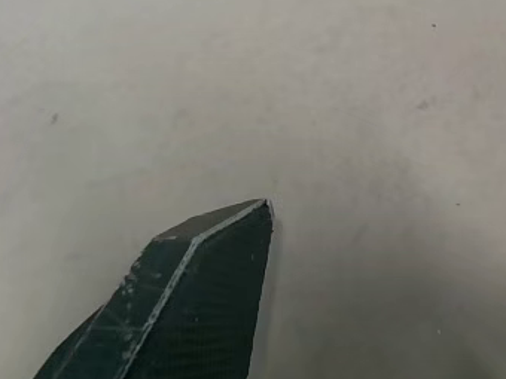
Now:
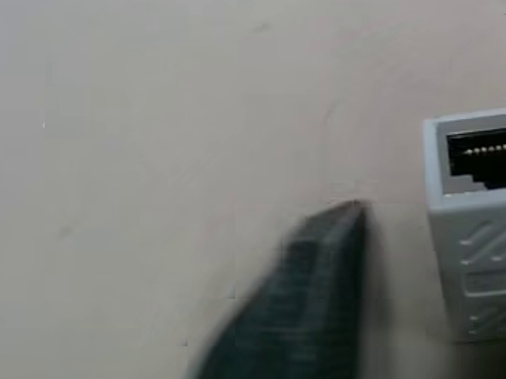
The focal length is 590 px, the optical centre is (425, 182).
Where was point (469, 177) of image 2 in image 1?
out of view
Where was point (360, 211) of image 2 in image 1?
on the gripper
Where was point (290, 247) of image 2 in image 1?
on the gripper
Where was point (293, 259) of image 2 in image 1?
on the gripper
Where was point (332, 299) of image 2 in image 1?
on the gripper
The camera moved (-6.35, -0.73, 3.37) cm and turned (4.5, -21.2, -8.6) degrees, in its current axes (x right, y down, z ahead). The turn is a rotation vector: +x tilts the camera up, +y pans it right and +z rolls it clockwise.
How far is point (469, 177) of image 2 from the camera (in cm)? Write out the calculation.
Match in image 1: out of view, so can't triangulate
Depth ≈ 8.7 cm
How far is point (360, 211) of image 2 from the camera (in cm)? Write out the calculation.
Match in image 1: it moves with the camera, so can't triangulate
Depth ≈ 10.0 cm
